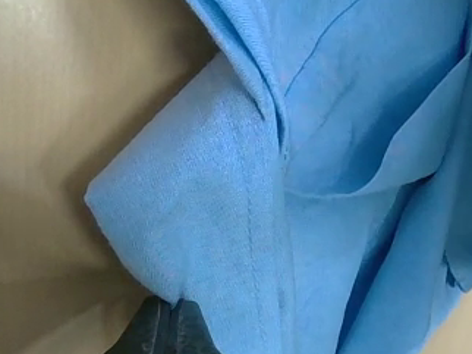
**Question:** lateral delta fingertips to the blue cloth seen at (419,116)
**Answer:** right by 8.6cm

**Question:** Forward gap along the tool axis between gripper tips and the blue cloth seen at (419,116)?
**Answer:** 8.2cm

